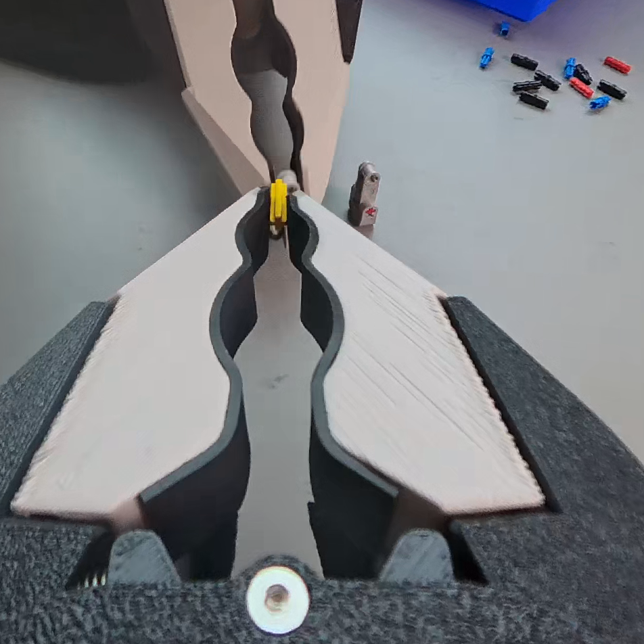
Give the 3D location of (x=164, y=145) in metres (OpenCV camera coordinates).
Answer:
(-0.084, -0.093, 0.267)

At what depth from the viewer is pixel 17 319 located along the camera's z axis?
0.685 ft

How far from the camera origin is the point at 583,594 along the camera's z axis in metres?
0.06

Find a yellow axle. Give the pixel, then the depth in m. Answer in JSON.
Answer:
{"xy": [277, 201], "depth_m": 0.135}

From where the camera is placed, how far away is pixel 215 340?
8.7cm

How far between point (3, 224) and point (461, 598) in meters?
0.24

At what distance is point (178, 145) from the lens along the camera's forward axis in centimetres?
26.8

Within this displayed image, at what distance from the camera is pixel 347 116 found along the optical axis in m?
0.29

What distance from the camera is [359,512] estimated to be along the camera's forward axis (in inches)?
2.99

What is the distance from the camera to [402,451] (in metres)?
0.07

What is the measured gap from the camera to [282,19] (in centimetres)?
19.1

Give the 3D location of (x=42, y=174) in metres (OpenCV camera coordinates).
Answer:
(-0.138, -0.073, 0.249)
